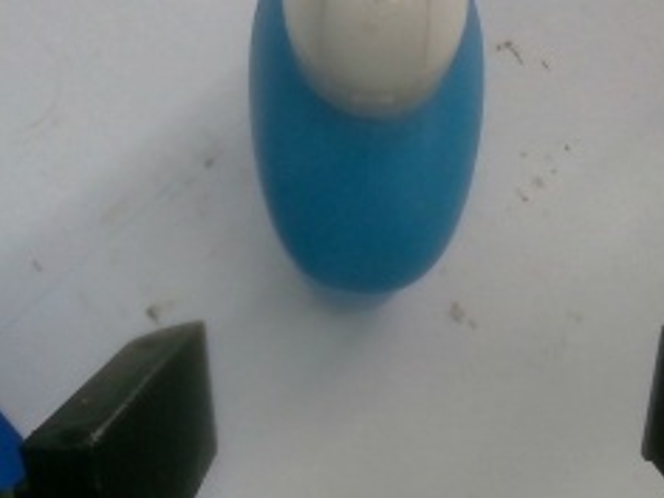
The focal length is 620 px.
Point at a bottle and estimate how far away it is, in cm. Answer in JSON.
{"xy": [363, 140], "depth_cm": 11.9}
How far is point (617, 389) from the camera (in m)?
0.30
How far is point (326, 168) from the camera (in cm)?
12.5
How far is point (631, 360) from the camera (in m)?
0.30
